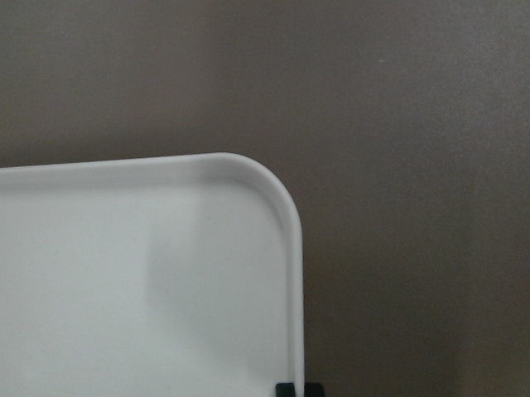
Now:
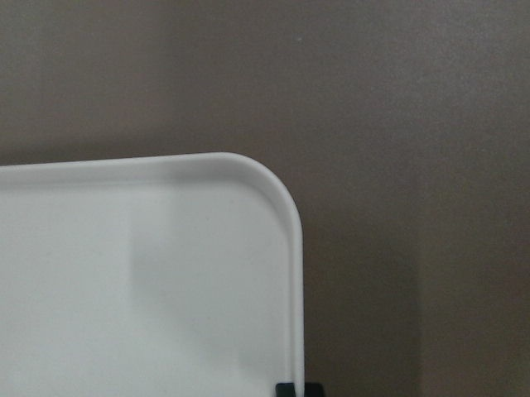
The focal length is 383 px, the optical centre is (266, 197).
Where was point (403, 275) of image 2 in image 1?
[458, 293]
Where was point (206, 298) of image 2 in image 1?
[267, 289]
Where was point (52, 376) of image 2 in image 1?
[110, 344]
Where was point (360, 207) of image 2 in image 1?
[424, 224]
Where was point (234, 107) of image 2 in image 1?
[312, 116]
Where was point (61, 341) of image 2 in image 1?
[123, 312]
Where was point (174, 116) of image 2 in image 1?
[253, 117]
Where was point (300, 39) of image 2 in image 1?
[383, 61]
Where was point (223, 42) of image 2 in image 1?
[309, 55]
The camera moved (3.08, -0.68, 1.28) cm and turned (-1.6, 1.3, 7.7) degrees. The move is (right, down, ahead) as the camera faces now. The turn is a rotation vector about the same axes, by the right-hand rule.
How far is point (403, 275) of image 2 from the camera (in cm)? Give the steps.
Same point in image 1: (458, 293)
Lens distortion: small
Corrected for the turn = (458, 293) rotated by (1.6, -1.3, -7.7) degrees = (456, 255)
Parallax in x = 456 - 403 = 53 px
Pixels from centre = 456 - 266 = 190 px
Depth = (focal length * move right - pixels from centre * move ahead) / parallax = (383 * 3.08 - 190 * 1.28) / 53 = (1179.64 - 243.2) / 53 = 936.44 / 53 = 17.7 cm
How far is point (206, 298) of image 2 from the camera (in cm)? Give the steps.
Same point in image 1: (267, 289)
Lens distortion: small
Corrected for the turn = (267, 289) rotated by (1.6, -1.3, -7.7) degrees = (270, 277)
Parallax in x = 270 - 206 = 64 px
Pixels from centre = 270 - 266 = 4 px
Depth = (focal length * move right - pixels from centre * move ahead) / parallax = (383 * 3.08 - 4 * 1.28) / 64 = (1179.64 - 5.12) / 64 = 1174.52 / 64 = 18.4 cm
